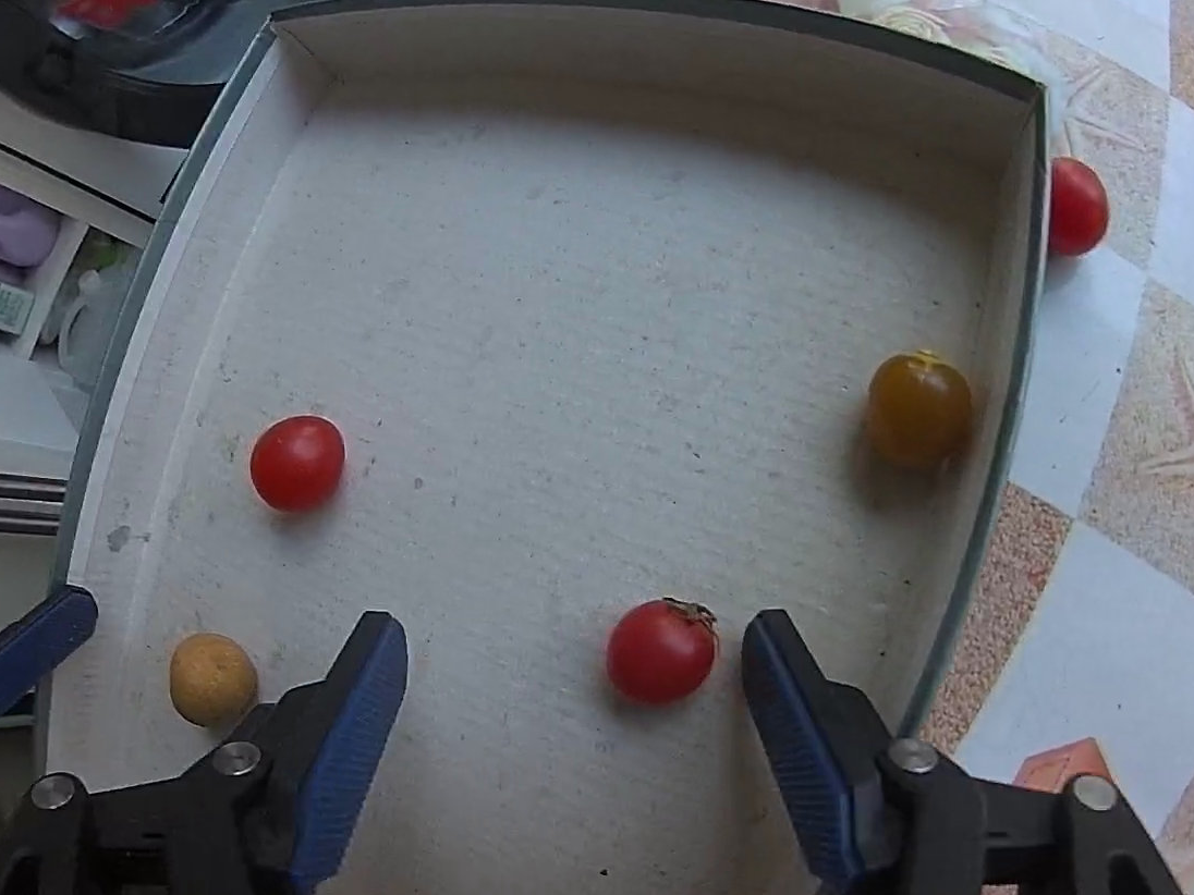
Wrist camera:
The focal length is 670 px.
Question: What's the minimum gripper opening that fits around the red cherry tomato near x=663, y=644 in inches?
Answer: 0.8

Question: Measure how far the tan round fruit near x=209, y=667 and the red cherry tomato near x=663, y=644 are from each other. Measure in inches.
Answer: 4.4

Question: I'd like the distance from the camera to the red cherry tomato near x=663, y=644. Measure in inches.
Answer: 4.7

Question: Where along the depth axis is the tan round fruit near x=209, y=667, counting from the camera in inches?
Answer: 5.6

